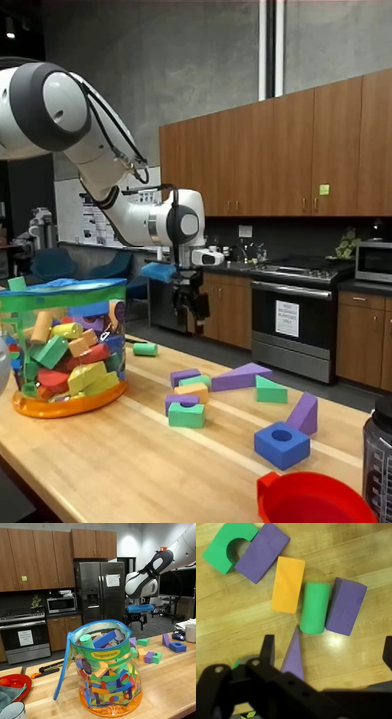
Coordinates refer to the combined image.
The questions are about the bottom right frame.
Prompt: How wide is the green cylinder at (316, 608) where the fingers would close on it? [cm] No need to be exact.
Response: 4

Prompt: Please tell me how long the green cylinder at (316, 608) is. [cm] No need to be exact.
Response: 8

